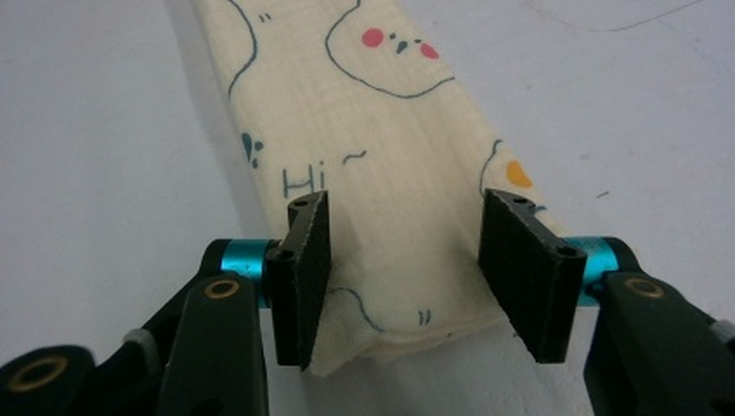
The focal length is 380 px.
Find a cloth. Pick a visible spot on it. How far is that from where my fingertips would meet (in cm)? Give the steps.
Where the fingertips would meet: at (396, 229), depth ≈ 11.2 cm
Cloth: at (363, 125), depth ≈ 12.5 cm
Forward = object depth − fingertip depth = 12.5 − 11.2 = 1.3 cm
Right of the fingertips ≈ -1.0 cm
Down from the fingertips ≈ -3.4 cm
Straight-line distance = √(forward² + right² + down²) = √(1.3² + (-1.0)² + (-3.4)²) = 3.8 cm
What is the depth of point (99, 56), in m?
0.165
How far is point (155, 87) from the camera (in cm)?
15.4
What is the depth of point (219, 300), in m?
0.062
